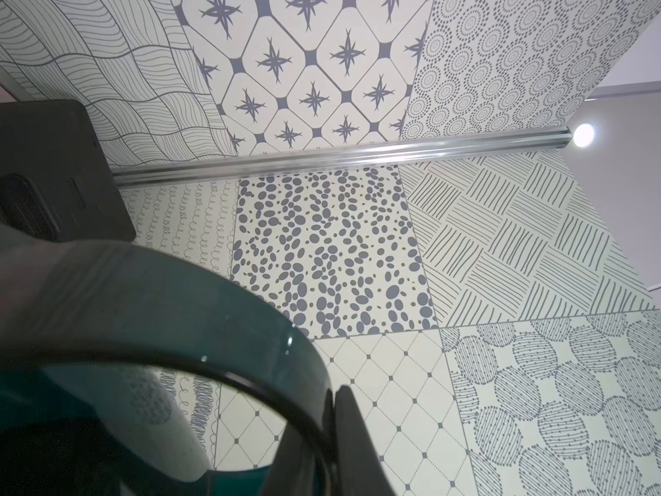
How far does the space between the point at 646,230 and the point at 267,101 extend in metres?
0.693

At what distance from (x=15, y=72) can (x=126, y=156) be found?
18.0cm

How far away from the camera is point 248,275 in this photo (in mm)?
493

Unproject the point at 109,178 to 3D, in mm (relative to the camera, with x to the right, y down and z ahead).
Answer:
(-385, -112, 467)

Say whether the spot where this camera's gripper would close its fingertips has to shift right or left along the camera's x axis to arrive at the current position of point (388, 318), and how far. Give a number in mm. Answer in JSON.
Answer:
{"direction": "right", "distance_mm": 94}

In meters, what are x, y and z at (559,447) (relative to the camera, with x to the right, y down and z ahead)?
(0.294, 0.240, 0.373)

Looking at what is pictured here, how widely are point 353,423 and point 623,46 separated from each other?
68.4 cm

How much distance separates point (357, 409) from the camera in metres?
0.083

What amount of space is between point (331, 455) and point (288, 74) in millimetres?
481

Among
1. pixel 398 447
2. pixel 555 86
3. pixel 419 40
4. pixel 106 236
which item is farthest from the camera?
pixel 555 86

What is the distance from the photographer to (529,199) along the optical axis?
21.31 inches

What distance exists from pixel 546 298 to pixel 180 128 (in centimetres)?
68.4

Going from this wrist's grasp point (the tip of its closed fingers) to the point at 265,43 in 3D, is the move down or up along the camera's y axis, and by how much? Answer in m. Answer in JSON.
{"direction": "up", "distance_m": 0.324}

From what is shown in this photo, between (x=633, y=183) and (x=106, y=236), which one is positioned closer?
(x=106, y=236)

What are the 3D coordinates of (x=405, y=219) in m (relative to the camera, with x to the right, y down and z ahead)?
(0.142, -0.051, 0.531)

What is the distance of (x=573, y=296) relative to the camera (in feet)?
1.495

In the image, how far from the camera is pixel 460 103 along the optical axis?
0.514 m

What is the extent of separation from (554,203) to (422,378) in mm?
404

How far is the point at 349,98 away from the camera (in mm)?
483

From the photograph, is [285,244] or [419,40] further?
[285,244]

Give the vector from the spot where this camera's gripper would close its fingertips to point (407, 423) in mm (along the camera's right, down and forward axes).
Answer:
(108, 175, 294)

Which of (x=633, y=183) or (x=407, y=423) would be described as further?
(x=633, y=183)

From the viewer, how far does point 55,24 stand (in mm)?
343

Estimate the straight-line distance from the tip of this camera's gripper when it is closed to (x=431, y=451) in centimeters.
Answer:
37.0

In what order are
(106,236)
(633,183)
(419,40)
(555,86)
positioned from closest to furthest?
1. (419,40)
2. (106,236)
3. (555,86)
4. (633,183)

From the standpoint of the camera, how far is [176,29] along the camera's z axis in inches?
14.35

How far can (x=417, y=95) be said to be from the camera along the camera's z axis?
49.2cm
